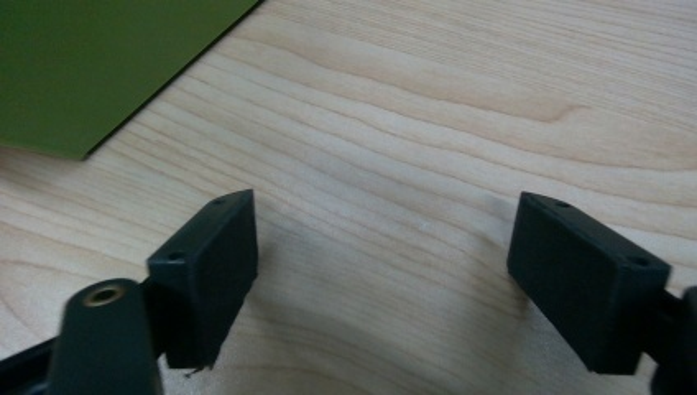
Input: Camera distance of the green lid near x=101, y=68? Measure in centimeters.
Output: 11.0 cm.
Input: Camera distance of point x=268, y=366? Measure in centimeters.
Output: 9.1 cm.
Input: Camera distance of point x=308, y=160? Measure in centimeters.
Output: 12.0 cm.
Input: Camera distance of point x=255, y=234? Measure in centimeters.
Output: 10.0 cm.
